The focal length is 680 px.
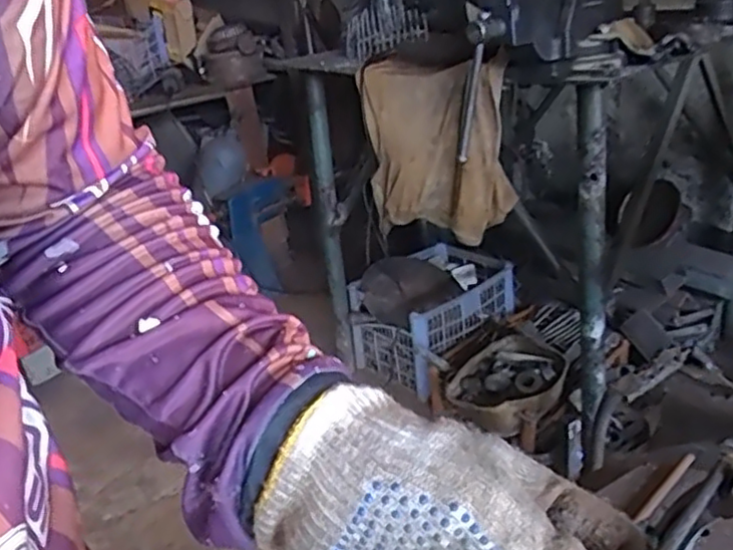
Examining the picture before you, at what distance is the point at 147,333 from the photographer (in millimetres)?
299

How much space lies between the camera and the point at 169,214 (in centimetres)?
33.5

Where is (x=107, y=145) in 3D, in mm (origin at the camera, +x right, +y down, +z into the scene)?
(-120, -60, 316)

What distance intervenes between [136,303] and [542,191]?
7.566ft

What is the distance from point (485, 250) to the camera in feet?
7.32

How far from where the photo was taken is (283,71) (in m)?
2.67

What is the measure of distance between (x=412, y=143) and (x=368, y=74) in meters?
0.19

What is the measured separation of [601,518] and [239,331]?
159 millimetres

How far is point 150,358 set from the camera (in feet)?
0.98

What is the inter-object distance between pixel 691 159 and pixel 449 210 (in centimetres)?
108.2

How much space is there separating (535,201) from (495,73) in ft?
4.36

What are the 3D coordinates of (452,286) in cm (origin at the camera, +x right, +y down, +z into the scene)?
(26.6, 3.5, 210.7)

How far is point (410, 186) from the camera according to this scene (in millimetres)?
1455

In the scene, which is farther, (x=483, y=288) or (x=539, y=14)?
(x=483, y=288)

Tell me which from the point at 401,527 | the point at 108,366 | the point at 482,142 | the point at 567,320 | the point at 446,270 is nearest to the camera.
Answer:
the point at 401,527

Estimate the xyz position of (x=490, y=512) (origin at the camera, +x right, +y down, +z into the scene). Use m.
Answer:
(0.041, 0.077, 0.223)

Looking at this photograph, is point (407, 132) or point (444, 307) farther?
point (444, 307)

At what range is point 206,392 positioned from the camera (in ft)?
0.92

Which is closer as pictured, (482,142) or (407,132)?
(482,142)

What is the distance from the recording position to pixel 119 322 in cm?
30.5

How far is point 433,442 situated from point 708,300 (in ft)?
6.27

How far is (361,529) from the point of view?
234 millimetres

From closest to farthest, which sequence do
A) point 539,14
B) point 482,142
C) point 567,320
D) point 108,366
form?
point 108,366, point 539,14, point 482,142, point 567,320
